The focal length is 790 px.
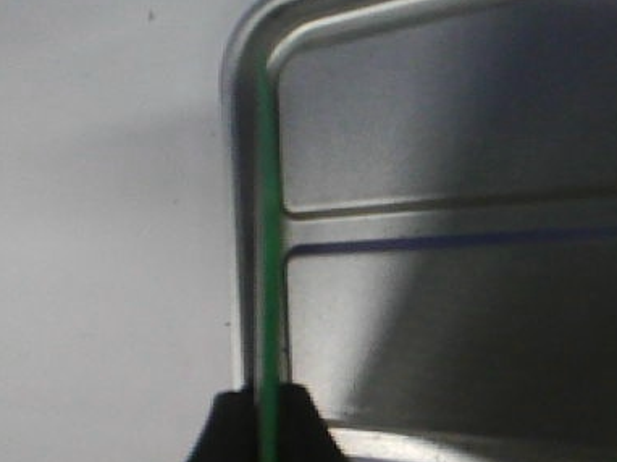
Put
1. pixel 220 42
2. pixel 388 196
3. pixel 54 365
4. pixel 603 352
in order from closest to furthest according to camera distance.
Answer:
pixel 603 352 < pixel 388 196 < pixel 220 42 < pixel 54 365

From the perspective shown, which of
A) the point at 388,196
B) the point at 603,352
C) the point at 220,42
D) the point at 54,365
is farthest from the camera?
the point at 54,365

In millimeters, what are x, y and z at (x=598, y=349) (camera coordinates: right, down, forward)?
(49, 20, 141)

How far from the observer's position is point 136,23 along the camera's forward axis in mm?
204

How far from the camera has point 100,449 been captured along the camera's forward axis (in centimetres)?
20.9

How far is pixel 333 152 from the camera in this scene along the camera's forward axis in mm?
169

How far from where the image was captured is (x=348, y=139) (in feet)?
0.549

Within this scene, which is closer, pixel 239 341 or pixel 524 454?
pixel 524 454

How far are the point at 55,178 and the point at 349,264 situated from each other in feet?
0.322

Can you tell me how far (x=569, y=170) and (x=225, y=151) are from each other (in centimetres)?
7.3

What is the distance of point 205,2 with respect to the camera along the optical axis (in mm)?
192

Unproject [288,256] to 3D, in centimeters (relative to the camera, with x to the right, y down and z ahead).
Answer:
(-0.4, 0.5, 17.4)

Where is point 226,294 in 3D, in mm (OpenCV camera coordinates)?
(-19, 15, 187)

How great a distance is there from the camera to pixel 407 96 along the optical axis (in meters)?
0.160

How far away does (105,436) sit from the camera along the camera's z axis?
0.684 feet

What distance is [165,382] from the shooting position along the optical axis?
0.649ft

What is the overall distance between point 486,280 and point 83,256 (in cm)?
11.3

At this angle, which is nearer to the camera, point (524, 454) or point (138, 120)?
point (524, 454)

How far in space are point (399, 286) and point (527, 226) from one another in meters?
0.028

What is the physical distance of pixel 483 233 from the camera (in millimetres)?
152

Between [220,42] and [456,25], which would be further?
[220,42]

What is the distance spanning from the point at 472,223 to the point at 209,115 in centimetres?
7.2

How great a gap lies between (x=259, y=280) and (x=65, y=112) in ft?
0.272
